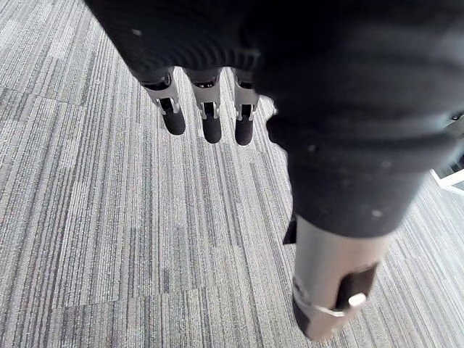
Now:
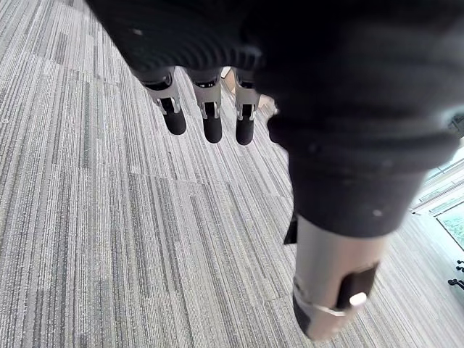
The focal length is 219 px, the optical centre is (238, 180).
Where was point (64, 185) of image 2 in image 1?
[146, 143]
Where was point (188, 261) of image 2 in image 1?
[248, 221]
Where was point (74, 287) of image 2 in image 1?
[158, 229]
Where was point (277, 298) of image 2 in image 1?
hidden
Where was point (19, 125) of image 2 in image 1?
[109, 86]
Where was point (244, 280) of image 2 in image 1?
hidden
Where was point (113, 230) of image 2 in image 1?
[186, 185]
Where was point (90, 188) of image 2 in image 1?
[167, 146]
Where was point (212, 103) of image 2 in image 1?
on the gripper
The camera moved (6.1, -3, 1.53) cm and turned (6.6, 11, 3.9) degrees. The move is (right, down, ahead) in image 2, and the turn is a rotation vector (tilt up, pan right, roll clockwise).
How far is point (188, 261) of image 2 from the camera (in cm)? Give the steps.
In image 1: (248, 221)
Lens distortion: small
With the camera's turn undone = (248, 221) rotated by (-6.6, -11, -3.9) degrees = (209, 249)
Shift in x = 209 − 188 = 21 px
Pixels from centre = 209 − 238 = -29 px
Depth = (focal length × move right − pixels from centre × move ahead) ÷ shift = (219 × 6.1 − (-29) × 1.53) ÷ 21 = (1335.9 − (-44.37)) ÷ 21 = 1380.27 ÷ 21 = 65.7 cm
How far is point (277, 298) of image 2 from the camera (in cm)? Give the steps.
In image 1: hidden, so can't triangulate
Depth by eye ≈ 78.2 cm
